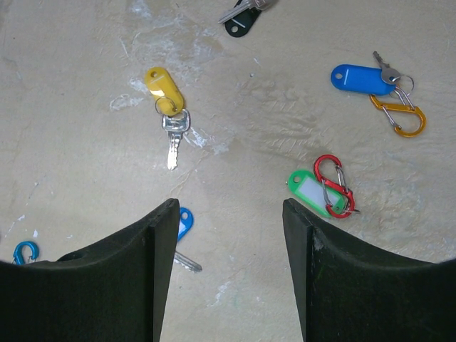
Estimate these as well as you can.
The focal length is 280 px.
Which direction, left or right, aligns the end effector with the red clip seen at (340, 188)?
With the gripper as reference, the red clip seen at (340, 188) sits to the right.
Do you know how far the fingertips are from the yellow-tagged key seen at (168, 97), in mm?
Straight-line range from the fingertips to the yellow-tagged key seen at (168, 97): 133mm.
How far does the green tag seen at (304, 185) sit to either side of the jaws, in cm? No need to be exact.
Seen from the wrist camera, the green tag seen at (304, 185) is offset from the fingertips by 6cm right.
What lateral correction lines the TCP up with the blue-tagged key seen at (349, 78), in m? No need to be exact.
The arm's lateral step to align the jaws with the blue-tagged key seen at (349, 78) is 0.09m right.
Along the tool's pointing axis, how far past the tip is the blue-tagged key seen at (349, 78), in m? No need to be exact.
In the pointing direction, the distance still to close between the jaws and the blue-tagged key seen at (349, 78) is 0.12m.
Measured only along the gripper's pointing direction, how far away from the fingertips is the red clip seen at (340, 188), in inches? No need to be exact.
In the pointing direction, the distance still to close between the jaws and the red clip seen at (340, 188) is 2in.
